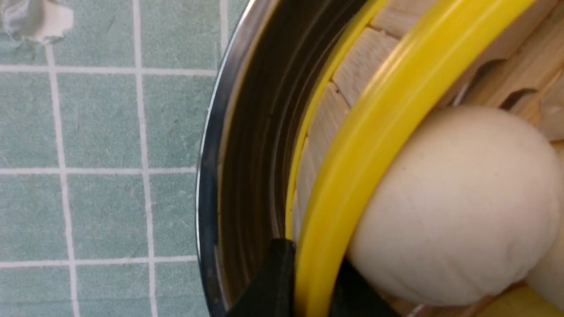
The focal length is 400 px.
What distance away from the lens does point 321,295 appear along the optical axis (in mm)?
81

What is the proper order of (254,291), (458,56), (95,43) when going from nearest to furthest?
(458,56) < (254,291) < (95,43)

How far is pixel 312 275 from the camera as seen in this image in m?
0.079

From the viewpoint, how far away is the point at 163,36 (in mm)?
194

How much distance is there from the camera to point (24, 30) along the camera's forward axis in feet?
0.605

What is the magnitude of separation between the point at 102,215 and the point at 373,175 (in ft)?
0.586

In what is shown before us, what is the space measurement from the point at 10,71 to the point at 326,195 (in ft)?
0.615

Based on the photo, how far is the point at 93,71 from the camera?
19.3cm

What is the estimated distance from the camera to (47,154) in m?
0.197

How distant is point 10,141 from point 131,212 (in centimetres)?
6.6

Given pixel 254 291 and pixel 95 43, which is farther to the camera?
pixel 95 43

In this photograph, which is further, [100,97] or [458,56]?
[100,97]

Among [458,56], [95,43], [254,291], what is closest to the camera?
[458,56]

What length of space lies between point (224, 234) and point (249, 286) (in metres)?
0.054

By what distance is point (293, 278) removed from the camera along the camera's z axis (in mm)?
91

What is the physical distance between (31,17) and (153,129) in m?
0.073

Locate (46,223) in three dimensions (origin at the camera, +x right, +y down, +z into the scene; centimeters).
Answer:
(-12.3, 2.9, 20.3)

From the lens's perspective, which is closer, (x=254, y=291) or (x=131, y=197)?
(x=254, y=291)

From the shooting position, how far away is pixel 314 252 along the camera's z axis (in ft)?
0.250

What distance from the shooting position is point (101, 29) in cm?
19.0

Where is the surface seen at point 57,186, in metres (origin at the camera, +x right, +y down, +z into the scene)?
(-0.116, 0.010, 0.201)

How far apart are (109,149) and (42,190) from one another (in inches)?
1.53

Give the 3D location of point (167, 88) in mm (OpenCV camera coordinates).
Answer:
(-61, -38, 198)
